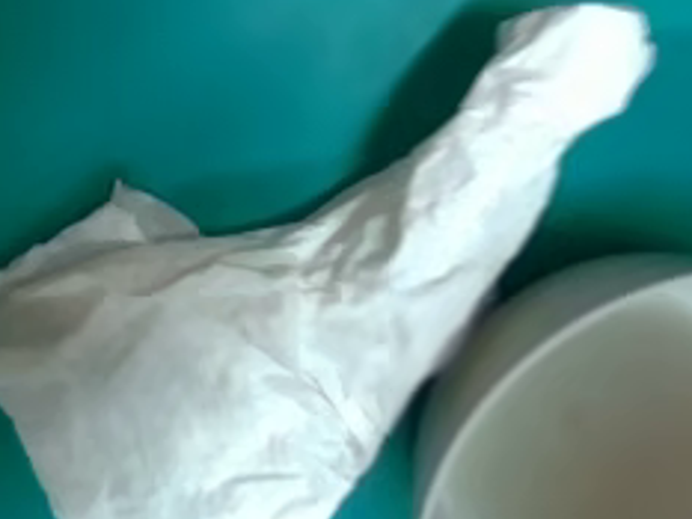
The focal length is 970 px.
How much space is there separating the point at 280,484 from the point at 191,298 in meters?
0.049

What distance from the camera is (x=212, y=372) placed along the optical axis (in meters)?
0.208

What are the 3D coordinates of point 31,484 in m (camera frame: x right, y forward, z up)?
(-0.077, 0.228, -0.056)

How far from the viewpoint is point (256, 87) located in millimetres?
210

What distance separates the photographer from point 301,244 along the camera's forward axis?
208 mm

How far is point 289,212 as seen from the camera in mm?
220

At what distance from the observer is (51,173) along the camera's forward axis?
0.678 feet

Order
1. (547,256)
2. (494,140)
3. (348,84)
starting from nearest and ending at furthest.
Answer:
(494,140) → (348,84) → (547,256)

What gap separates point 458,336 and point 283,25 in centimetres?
7.7

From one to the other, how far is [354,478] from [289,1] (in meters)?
0.107

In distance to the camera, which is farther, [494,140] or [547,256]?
[547,256]

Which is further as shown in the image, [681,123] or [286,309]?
[681,123]

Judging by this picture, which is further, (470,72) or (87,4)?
(470,72)

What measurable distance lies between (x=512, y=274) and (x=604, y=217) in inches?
0.97

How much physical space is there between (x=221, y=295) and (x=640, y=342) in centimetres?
8.3

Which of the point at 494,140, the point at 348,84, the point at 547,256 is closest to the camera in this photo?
the point at 494,140

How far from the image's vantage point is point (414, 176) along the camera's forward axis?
0.649 ft

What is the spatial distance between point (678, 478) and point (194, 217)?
0.110 meters

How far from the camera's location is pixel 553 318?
200 millimetres

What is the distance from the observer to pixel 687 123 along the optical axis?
0.757 ft

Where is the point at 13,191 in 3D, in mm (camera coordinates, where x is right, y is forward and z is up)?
(-74, 206, 15)

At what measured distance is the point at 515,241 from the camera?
0.208 m

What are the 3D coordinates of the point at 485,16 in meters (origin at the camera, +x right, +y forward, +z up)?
(0.029, 0.215, 0.052)
